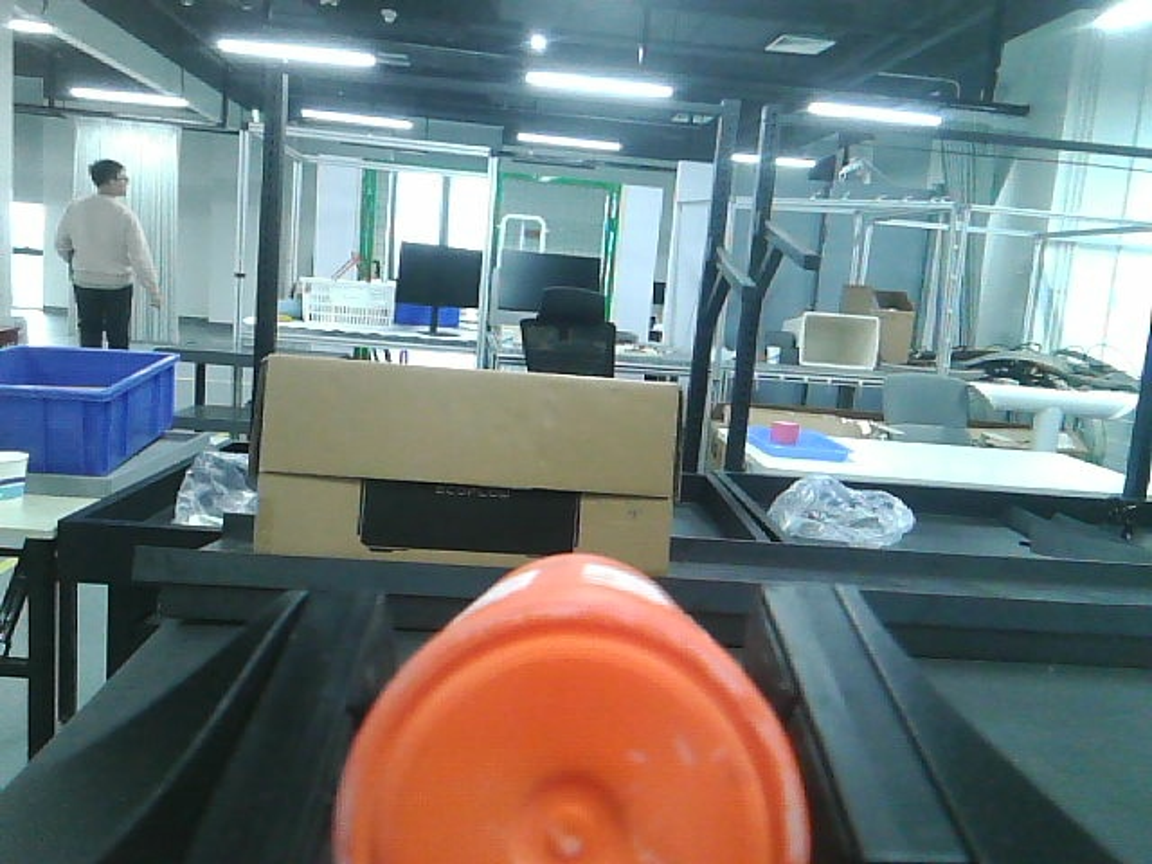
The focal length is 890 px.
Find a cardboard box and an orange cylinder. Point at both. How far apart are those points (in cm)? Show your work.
Cardboard box: at (393, 463), depth: about 96.5 cm
Orange cylinder: at (569, 728), depth: about 8.0 cm
Difference in the image plane: about 18.1 cm
Depth difference = 96.5 - 8.0 = 88.5 cm
Straight-line distance = sqrt(difference in the image plane^2 + depth difference^2) = sqrt(18.1^2 + 88.5^2) = 90.3 cm
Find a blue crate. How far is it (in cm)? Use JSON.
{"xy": [81, 409], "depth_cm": 146.6}
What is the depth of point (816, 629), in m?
0.10
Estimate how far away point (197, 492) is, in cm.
141.7
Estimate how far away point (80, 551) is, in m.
1.31
